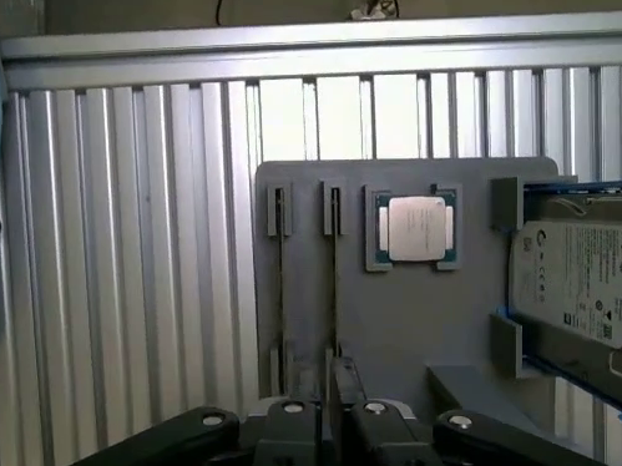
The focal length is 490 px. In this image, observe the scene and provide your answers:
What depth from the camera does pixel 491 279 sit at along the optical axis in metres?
0.346

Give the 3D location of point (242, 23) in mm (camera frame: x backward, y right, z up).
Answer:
(-1142, -162, 495)

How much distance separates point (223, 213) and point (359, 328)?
0.124m

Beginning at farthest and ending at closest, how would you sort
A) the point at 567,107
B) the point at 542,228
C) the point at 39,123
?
the point at 567,107, the point at 39,123, the point at 542,228

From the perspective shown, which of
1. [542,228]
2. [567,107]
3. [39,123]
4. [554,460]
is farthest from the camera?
[567,107]

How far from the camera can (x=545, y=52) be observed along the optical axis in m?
0.350

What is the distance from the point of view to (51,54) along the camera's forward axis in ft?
1.078

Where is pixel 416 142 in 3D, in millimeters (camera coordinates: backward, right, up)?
(-348, 74, 63)

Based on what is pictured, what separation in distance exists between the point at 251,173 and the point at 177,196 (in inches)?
2.13

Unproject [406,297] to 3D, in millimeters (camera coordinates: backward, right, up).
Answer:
(-343, 66, -44)

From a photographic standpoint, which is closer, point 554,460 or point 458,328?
point 554,460

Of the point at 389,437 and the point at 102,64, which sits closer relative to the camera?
the point at 389,437

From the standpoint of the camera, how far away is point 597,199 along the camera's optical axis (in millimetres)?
255

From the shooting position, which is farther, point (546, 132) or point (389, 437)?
point (546, 132)

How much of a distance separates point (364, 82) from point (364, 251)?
0.389ft

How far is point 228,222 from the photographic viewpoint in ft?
1.133

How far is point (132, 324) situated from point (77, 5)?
3.493 ft

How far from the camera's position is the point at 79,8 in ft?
3.651

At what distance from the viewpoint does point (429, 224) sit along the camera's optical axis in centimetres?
32.8

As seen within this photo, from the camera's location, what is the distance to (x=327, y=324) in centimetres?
34.1

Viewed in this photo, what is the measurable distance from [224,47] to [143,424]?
0.897 ft

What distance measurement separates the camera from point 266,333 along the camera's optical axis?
13.54 inches

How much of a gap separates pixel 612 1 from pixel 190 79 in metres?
1.263
